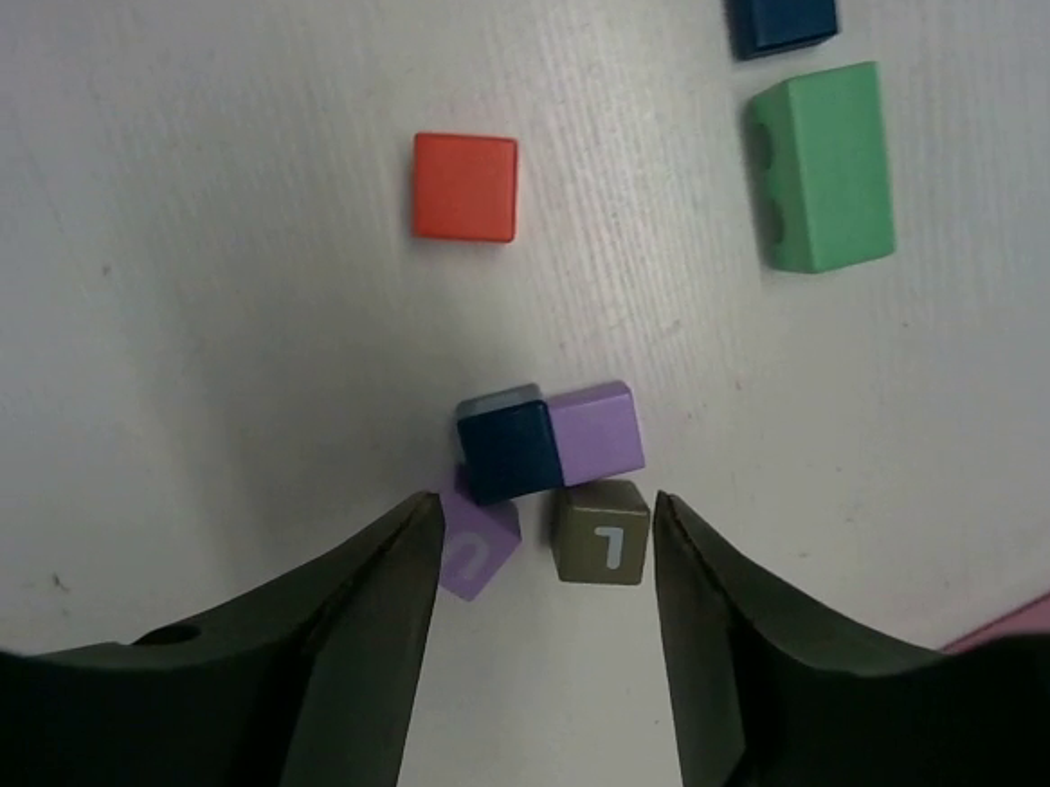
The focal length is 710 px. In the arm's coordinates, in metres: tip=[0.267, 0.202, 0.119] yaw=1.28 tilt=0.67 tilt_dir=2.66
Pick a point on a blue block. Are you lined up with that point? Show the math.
Blue block: pixel (775, 20)
Where the gripper would land if it went straight down: (522, 427)
Offset right in the picture ≈ 0.080 m
Offset up in the picture ≈ 0.125 m
Picture right, in the arm's axes = (cos(yaw), sin(yaw)) = (cos(1.28), sin(1.28)) = (0.287, 0.958)
Picture up, in the arm's axes = (-sin(yaw), cos(yaw)) = (-0.958, 0.287)
Move = offset right × picture right + offset up × picture up = 0.080 × (0.287, 0.958) + 0.125 × (-0.958, 0.287) = (-0.097, 0.113) m
Goal = tip + move = (0.267, 0.202) + (-0.097, 0.113) = (0.170, 0.315) m
Distance to move = √((-0.097)² + 0.113²) = 0.149 m
Lined up (within 0.02 m)? 0.149 ≥ 0.02, so no
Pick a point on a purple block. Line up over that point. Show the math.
Purple block: pixel (595, 420)
Where the gripper would land if it went straight down: (522, 427)
Offset right in the picture ≈ 0.027 m
Offset up in the picture ≈ -0.001 m
Picture right, in the arm's axes = (cos(yaw), sin(yaw)) = (cos(1.28), sin(1.28)) = (0.287, 0.958)
Picture up, in the arm's axes = (-sin(yaw), cos(yaw)) = (-0.958, 0.287)
Move = offset right × picture right + offset up × picture up = 0.027 × (0.287, 0.958) + (-0.001) × (-0.958, 0.287) = (0.009, 0.026) m
Goal = tip + move = (0.267, 0.202) + (0.009, 0.026) = (0.276, 0.228) m
Distance to move = √(0.009² + 0.026²) = 0.028 m
Lined up to begin with (within 0.02 m)? 0.028 ≥ 0.02, so no
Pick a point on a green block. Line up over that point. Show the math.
Green block: pixel (825, 191)
Where the gripper would land if it went straight down: (522, 427)
Offset right in the picture ≈ 0.094 m
Offset up in the picture ≈ 0.073 m
Picture right, in the arm's axes = (cos(yaw), sin(yaw)) = (cos(1.28), sin(1.28)) = (0.287, 0.958)
Picture up, in the arm's axes = (-sin(yaw), cos(yaw)) = (-0.958, 0.287)
Move = offset right × picture right + offset up × picture up = 0.094 × (0.287, 0.958) + 0.073 × (-0.958, 0.287) = (-0.043, 0.111) m
Goal = tip + move = (0.267, 0.202) + (-0.043, 0.111) = (0.224, 0.313) m
Distance to move = √((-0.043)² + 0.111²) = 0.119 m
Lined up to begin with (within 0.02 m)? 0.119 ≥ 0.02, so no
